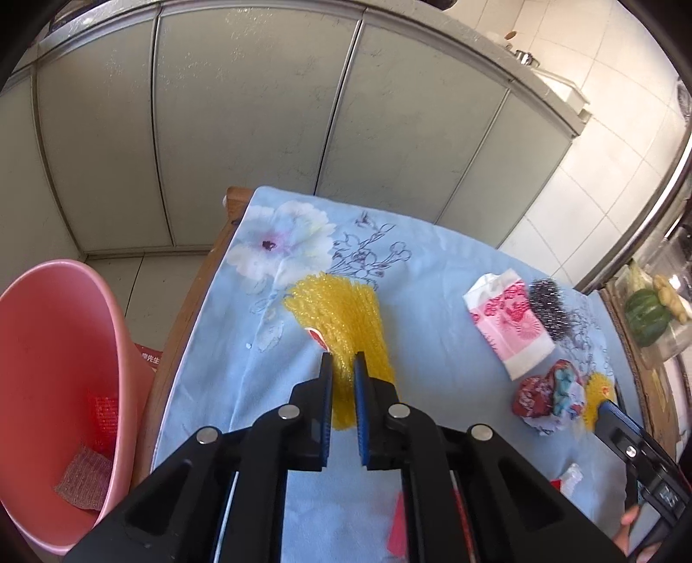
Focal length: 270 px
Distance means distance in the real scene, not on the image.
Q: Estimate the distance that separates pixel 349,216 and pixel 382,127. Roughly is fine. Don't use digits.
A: Forty-three centimetres
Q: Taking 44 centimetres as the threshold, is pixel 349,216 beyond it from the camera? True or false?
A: False
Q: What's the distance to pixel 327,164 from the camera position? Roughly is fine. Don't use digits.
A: Fifty-seven centimetres
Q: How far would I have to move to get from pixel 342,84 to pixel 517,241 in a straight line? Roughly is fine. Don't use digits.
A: Eighty-five centimetres
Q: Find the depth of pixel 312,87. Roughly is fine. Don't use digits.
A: Forty-one centimetres
